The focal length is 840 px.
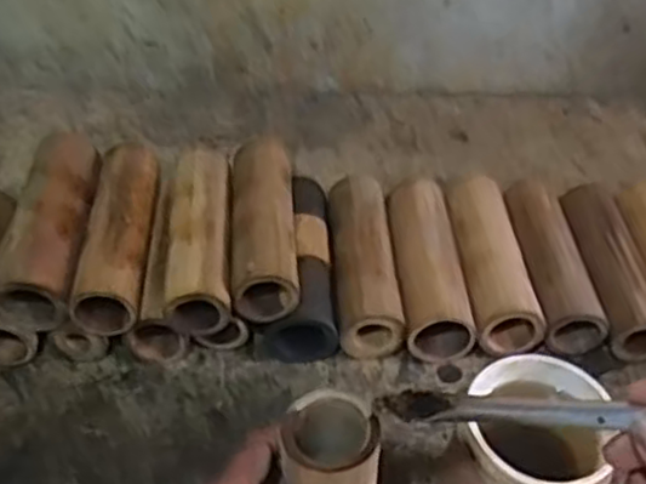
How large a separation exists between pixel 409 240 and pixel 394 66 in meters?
0.33

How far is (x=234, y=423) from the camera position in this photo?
0.65m

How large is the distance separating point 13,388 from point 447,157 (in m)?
0.51

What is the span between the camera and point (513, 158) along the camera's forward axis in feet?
3.02

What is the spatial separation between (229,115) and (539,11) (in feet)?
1.19

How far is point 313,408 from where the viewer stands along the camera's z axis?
17.80 inches

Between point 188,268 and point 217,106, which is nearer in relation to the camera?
point 188,268

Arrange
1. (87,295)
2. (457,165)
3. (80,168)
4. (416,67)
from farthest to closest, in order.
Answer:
(416,67) → (457,165) → (80,168) → (87,295)

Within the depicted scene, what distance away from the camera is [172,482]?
60.6 cm

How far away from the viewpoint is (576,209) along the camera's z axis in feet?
2.60

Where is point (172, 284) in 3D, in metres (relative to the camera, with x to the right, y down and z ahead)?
(-0.114, 0.032, 0.630)

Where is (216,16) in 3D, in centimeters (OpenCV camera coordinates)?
(-12.0, -25.2, 95.3)

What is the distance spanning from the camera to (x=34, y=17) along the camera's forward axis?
36.68 inches

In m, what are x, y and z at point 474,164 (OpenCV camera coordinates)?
(0.157, -0.080, 0.894)

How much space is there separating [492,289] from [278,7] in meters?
0.43

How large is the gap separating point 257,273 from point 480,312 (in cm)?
18.9

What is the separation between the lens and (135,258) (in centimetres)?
65.1

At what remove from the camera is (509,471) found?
497 mm

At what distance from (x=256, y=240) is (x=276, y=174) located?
0.09 m

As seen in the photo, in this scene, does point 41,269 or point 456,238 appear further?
point 456,238

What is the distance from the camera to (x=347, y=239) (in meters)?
0.73

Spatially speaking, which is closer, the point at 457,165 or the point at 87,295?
the point at 87,295

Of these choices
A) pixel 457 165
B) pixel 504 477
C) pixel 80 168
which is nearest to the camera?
pixel 504 477
